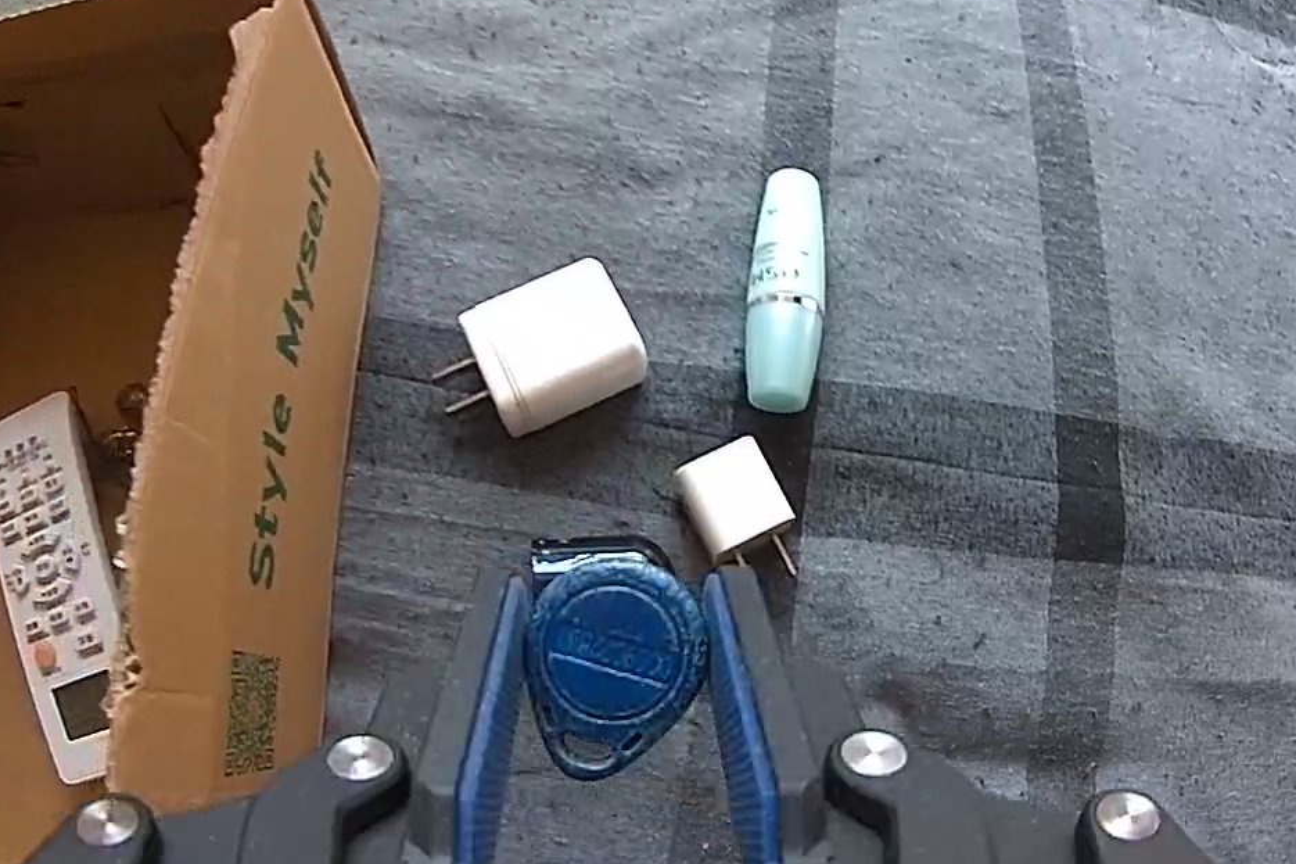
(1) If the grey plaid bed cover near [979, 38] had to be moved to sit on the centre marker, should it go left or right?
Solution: Left.
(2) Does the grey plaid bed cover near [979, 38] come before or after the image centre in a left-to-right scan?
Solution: After.
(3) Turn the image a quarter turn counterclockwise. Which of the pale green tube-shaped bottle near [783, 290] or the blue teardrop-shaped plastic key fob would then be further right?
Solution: The blue teardrop-shaped plastic key fob.
